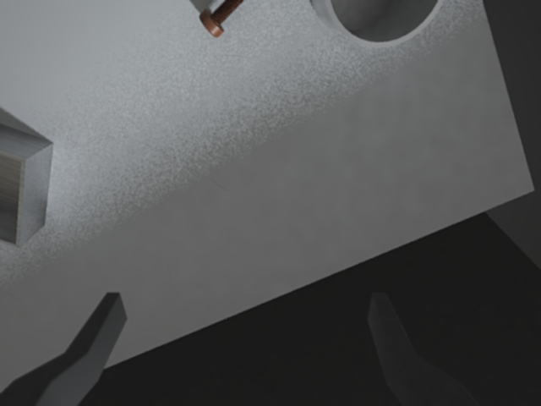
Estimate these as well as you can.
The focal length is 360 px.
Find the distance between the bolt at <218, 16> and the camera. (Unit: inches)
Seen from the camera, the bolt at <218, 16> lies at a depth of 11.7 in.
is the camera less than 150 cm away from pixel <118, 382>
Yes.
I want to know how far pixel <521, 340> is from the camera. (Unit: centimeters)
Relative to the camera, pixel <521, 340> sits at a depth of 46.0 cm.
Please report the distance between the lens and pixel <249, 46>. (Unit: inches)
From the viewpoint of this photo, pixel <249, 46> is 12.6 in away.
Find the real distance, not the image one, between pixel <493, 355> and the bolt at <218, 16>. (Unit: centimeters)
The segment joining pixel <493, 355> and the bolt at <218, 16> has a length of 51.5 cm.
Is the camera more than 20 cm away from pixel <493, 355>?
Yes.
